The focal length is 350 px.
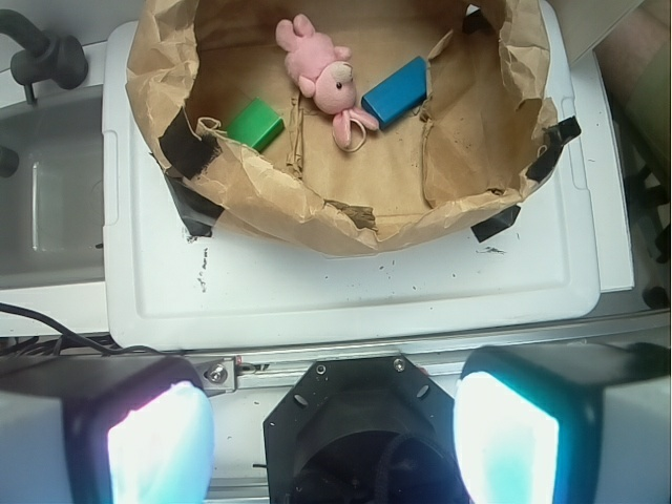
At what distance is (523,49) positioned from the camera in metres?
0.189

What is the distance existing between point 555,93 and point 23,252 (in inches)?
19.53

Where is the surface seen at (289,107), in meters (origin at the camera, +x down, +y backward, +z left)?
(-0.124, -0.284, 0.025)

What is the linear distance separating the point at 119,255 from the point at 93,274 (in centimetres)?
3.2

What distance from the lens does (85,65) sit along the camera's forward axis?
0.294 metres

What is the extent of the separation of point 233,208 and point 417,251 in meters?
0.159

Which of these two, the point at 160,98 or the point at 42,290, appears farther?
the point at 42,290

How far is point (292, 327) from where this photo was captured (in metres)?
0.276

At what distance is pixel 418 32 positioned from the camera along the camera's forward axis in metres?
0.288

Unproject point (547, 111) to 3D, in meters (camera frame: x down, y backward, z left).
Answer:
(-0.077, -0.175, -0.121)

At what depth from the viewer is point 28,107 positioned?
298 mm

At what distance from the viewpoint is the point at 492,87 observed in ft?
0.905

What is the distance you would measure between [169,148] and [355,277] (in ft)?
0.542

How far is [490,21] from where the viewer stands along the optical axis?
22.1 cm

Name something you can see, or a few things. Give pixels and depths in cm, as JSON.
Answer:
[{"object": "blue block", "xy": [397, 90], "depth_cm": 27.3}, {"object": "bunny", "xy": [319, 76], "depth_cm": 25.8}, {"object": "green slab", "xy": [255, 123], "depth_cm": 27.0}]

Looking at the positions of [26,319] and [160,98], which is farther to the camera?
[26,319]

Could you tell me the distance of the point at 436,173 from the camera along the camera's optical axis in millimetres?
274
